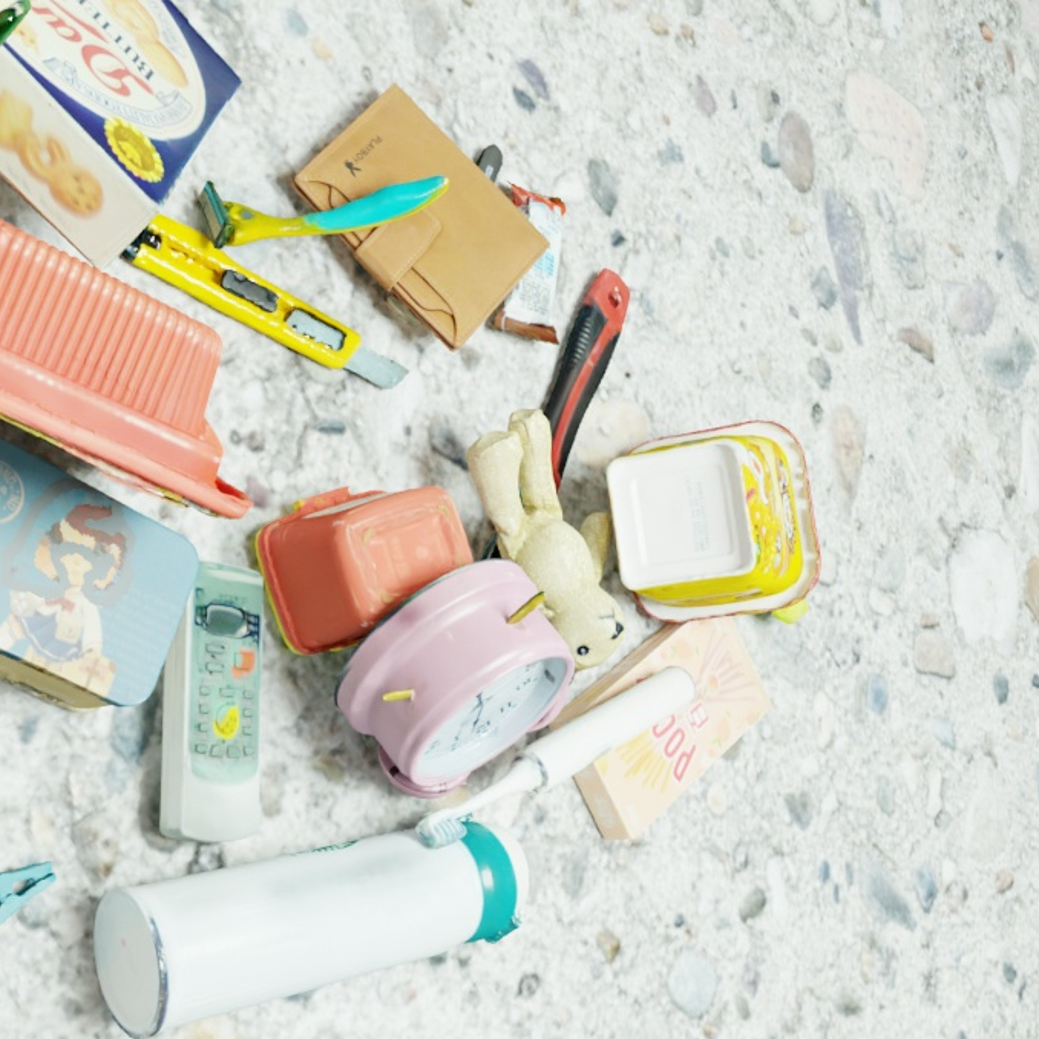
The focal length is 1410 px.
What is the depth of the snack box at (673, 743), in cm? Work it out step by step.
Opposite edges: (577, 788), (746, 649)
True span parallel to the image plane ≈ 13.5 cm
Span in pixels = √((746 - 577)² + (788 - 649)²) = 219 px
Depth = focal length × true span / span in pixels = 1410 × 13.5 / 219 = 86.9 cm
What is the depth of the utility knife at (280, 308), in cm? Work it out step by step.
Opposite edges: (138, 234), (405, 376)
True span parallel to the image plane ≈ 16.0 cm
Span in pixels = √((405 - 138)² + (376 - 234)²) = 302 px
Depth = focal length × true span / span in pixels = 1410 × 16.0 / 302 = 74.7 cm
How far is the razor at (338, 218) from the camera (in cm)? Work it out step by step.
Opposite edges: (200, 198), (445, 190)
True span parallel to the image plane ≈ 12.9 cm
Span in pixels = √((445 - 200)² + (198 - 190)²) = 245 px
Depth = focal length × true span / span in pixels = 1410 × 12.9 / 245 = 74.2 cm
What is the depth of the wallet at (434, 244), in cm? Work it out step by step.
Opposite edges: (338, 134), (505, 300)
True span parallel to the image plane ≈ 13.3 cm
Span in pixels = √((505 - 338)² + (300 - 134)²) = 235 px
Depth = focal length × true span / span in pixels = 1410 × 13.3 / 235 = 79.8 cm
